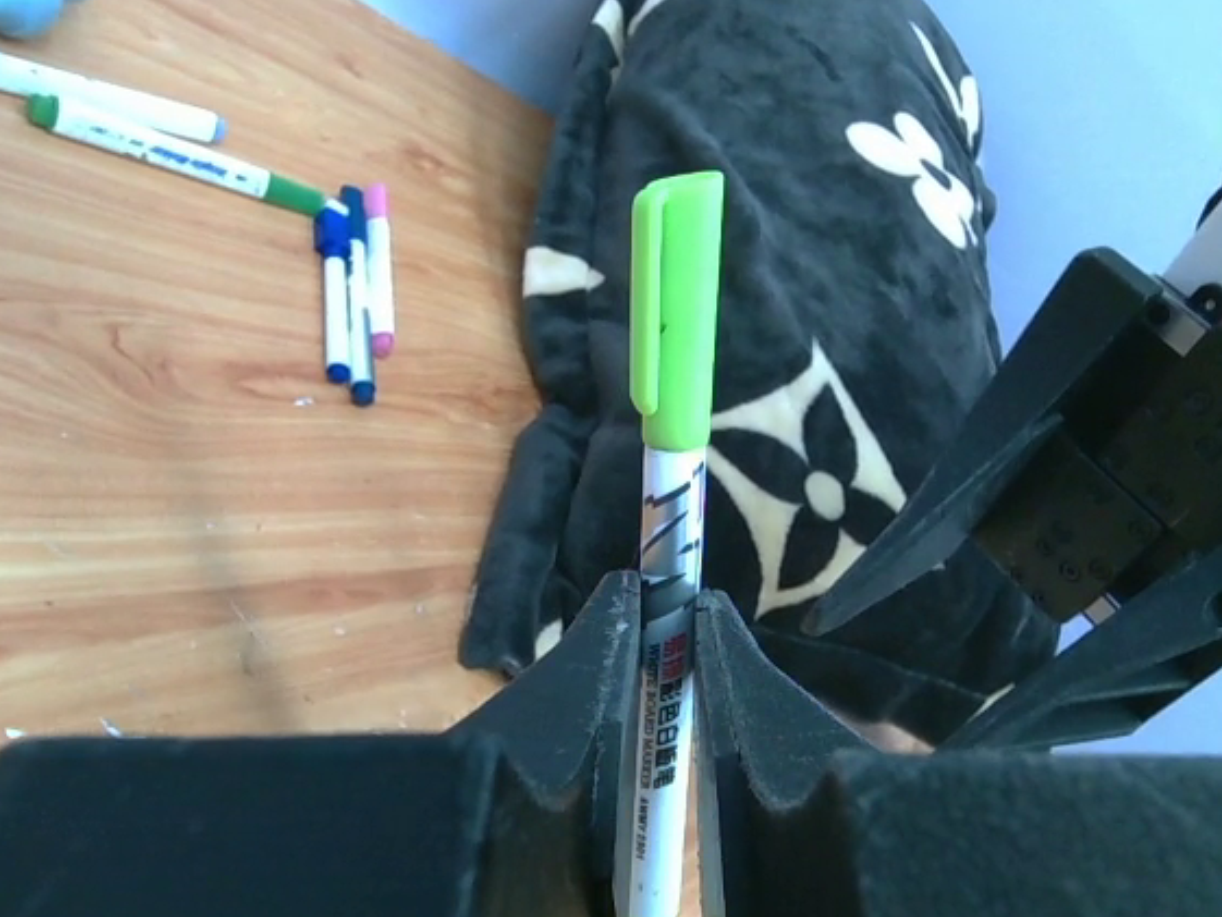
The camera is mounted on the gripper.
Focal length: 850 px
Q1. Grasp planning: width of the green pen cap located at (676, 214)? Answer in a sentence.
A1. For the green pen cap located at (676, 214), the width is 0.012 meters.

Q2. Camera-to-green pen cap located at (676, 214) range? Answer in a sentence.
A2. From the viewpoint of this photo, the green pen cap located at (676, 214) is 0.118 meters away.

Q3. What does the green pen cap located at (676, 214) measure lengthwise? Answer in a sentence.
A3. Judging from the image, the green pen cap located at (676, 214) is about 0.039 meters long.

